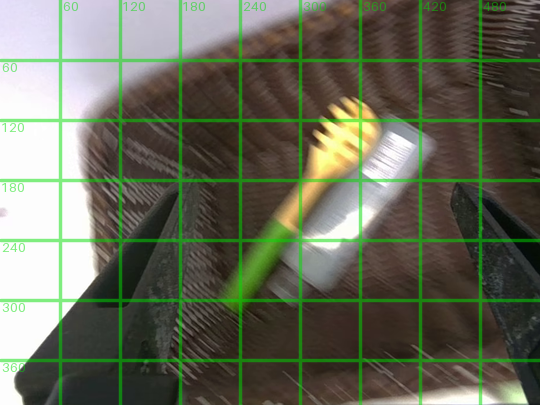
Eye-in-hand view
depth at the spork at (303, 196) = 26cm
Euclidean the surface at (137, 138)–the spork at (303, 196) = 12cm
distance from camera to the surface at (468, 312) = 19cm
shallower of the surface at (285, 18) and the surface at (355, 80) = the surface at (285, 18)
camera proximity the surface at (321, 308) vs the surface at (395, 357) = the surface at (395, 357)
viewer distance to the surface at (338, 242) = 26cm
